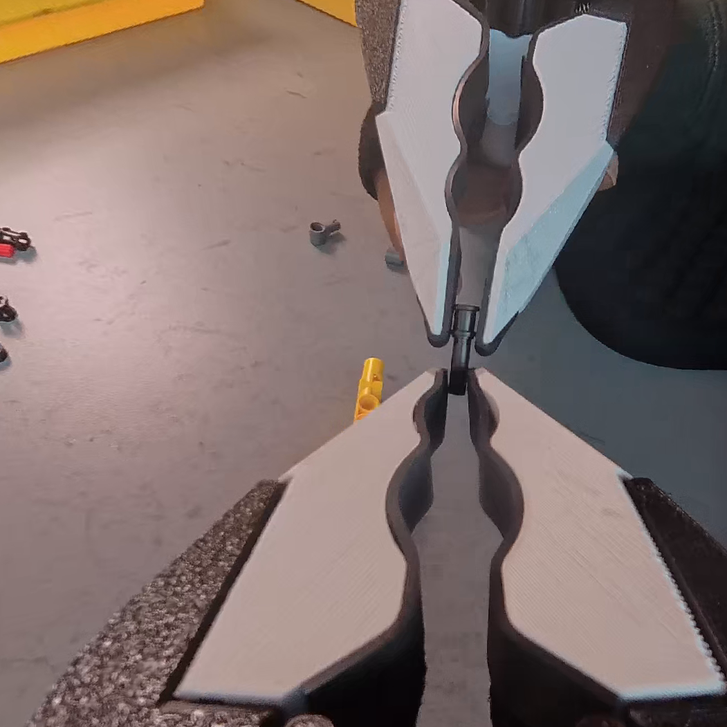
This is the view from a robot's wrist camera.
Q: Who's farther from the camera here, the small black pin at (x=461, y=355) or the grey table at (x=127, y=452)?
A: grey table
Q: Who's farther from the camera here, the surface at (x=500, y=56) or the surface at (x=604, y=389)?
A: surface at (x=604, y=389)
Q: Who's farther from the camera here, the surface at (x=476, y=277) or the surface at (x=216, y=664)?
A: surface at (x=476, y=277)
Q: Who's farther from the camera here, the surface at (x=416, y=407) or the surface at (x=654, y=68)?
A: surface at (x=654, y=68)
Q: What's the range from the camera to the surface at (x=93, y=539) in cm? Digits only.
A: 18.8
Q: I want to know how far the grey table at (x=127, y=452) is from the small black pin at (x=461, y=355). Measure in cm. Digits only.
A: 12.6
